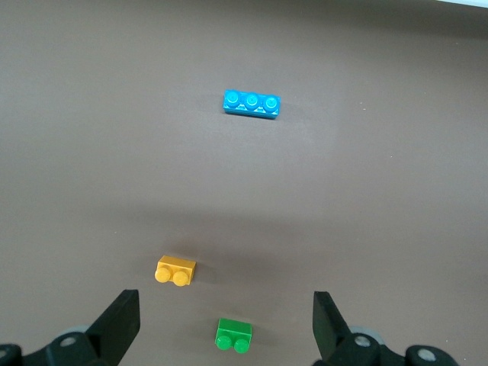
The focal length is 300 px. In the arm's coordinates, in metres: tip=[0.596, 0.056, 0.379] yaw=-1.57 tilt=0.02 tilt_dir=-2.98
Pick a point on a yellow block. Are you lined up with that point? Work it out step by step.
Yellow block: at (175, 270)
Going straight down, the gripper lands at: (240, 197)
Offset right in the image ≈ -0.115 m
Offset up in the image ≈ -0.120 m
Image right, in the arm's axes = (cos(yaw), sin(yaw)) = (cos(-1.57), sin(-1.57)) = (0.001, -1.000)
Image up, in the arm's axes = (-sin(yaw), cos(yaw)) = (1.000, 0.001)
Move = offset right × image right + offset up × image up = -0.115 × (0.001, -1.000) + (-0.120) × (1.000, 0.001) = (-0.120, 0.115) m
Target = tip + move = (0.596, 0.056) + (-0.120, 0.115) = (0.476, 0.171) m
Distance to move = √((-0.120)² + 0.115²) = 0.166 m
Lined up (within 0.02 m)? 0.166 ≥ 0.02, so no
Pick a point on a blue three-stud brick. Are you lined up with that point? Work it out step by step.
Blue three-stud brick: at (248, 103)
Going straight down, the gripper lands at: (240, 197)
Offset right in the image ≈ 0.017 m
Offset up in the image ≈ 0.164 m
Image right, in the arm's axes = (cos(yaw), sin(yaw)) = (cos(-1.57), sin(-1.57)) = (0.001, -1.000)
Image up, in the arm's axes = (-sin(yaw), cos(yaw)) = (1.000, 0.001)
Move = offset right × image right + offset up × image up = 0.017 × (0.001, -1.000) + 0.164 × (1.000, 0.001) = (0.164, -0.017) m
Target = tip + move = (0.596, 0.056) + (0.164, -0.017) = (0.760, 0.039) m
Distance to move = √(0.164² + (-0.017)²) = 0.165 m
Lined up (within 0.02 m)? 0.165 ≥ 0.02, so no
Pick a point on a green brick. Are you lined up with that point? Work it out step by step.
Green brick: at (234, 333)
Going straight down, the gripper lands at: (240, 197)
Offset right in the image ≈ -0.015 m
Offset up in the image ≈ -0.240 m
Image right, in the arm's axes = (cos(yaw), sin(yaw)) = (cos(-1.57), sin(-1.57)) = (0.001, -1.000)
Image up, in the arm's axes = (-sin(yaw), cos(yaw)) = (1.000, 0.001)
Move = offset right × image right + offset up × image up = -0.015 × (0.001, -1.000) + (-0.240) × (1.000, 0.001) = (-0.240, 0.015) m
Target = tip + move = (0.596, 0.056) + (-0.240, 0.015) = (0.356, 0.071) m
Distance to move = √((-0.240)² + 0.015²) = 0.240 m
Lined up (within 0.02 m)? 0.240 ≥ 0.02, so no
